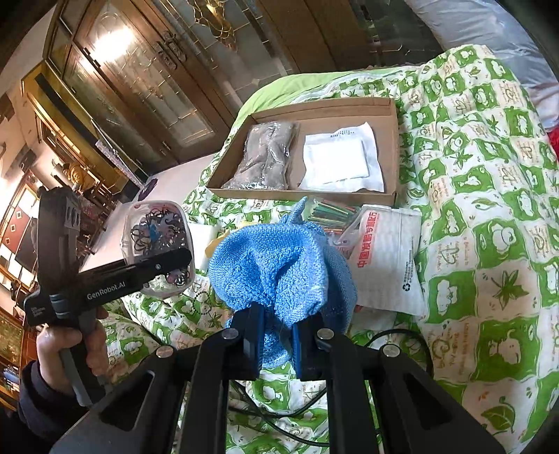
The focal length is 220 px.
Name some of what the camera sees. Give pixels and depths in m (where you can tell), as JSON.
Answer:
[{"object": "black cable", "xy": [411, 333]}, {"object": "white mailer bag", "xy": [388, 258], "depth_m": 0.160}, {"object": "bunched blue towel", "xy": [276, 265], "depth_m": 0.093}]

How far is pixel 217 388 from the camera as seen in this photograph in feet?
0.160

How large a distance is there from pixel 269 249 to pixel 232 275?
2.2 cm

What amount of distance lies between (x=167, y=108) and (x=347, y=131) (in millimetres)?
1648

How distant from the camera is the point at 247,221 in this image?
32.6 cm

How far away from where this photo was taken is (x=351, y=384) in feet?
0.163

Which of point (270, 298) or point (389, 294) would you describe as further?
point (389, 294)

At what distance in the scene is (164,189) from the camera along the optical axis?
71.56 inches

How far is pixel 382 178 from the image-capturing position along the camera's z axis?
9.98 inches

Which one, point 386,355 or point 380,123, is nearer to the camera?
point 386,355

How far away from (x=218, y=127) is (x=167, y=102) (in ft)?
1.605

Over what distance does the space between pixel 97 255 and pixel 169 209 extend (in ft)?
9.204

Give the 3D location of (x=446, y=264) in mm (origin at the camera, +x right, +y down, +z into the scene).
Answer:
(129, 21, 126)

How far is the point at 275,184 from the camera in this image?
31.3cm

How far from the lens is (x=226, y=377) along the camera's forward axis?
0.188 feet

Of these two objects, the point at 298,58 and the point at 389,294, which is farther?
the point at 298,58

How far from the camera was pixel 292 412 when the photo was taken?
174 mm

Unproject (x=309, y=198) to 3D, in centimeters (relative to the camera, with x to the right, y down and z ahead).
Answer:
(4.2, -4.9, 27.0)
